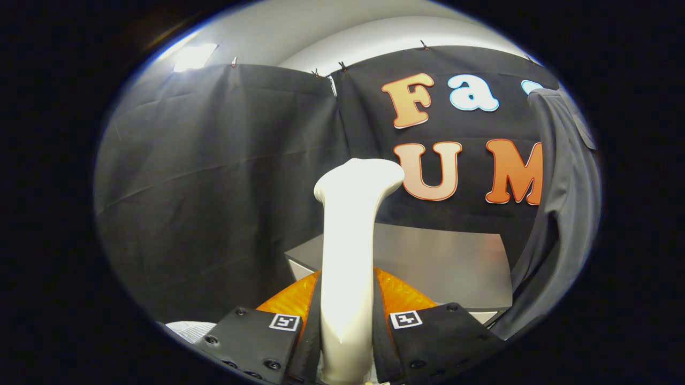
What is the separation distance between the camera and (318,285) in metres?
0.107

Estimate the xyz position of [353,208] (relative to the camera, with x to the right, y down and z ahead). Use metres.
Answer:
(0.005, 0.008, 0.130)

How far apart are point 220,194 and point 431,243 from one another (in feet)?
2.276

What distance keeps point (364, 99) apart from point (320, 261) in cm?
97.0

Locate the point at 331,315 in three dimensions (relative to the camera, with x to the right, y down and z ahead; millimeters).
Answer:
(-9, 75, 78)

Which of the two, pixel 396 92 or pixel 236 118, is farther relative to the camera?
pixel 396 92

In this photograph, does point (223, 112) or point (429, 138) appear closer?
point (223, 112)

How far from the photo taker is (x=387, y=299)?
0.291 ft

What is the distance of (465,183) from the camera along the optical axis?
0.667 m

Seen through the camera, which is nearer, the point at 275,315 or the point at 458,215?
the point at 275,315

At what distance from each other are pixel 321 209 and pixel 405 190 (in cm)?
45.3

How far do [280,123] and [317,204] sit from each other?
46.9cm

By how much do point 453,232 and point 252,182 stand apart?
28.23 inches

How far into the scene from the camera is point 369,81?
783 mm

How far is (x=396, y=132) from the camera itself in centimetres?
82.1

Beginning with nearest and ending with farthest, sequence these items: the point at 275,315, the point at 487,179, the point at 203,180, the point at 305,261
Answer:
the point at 275,315
the point at 305,261
the point at 203,180
the point at 487,179

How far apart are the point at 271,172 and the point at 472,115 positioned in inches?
36.62

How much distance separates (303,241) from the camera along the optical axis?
0.770 m

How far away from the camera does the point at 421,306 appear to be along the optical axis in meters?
0.076

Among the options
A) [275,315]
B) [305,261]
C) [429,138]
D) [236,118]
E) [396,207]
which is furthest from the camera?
[396,207]

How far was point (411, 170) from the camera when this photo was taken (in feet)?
2.764

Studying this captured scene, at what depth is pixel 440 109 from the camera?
0.632 meters

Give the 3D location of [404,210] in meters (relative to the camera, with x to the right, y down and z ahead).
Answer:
(0.319, 0.069, 0.930)
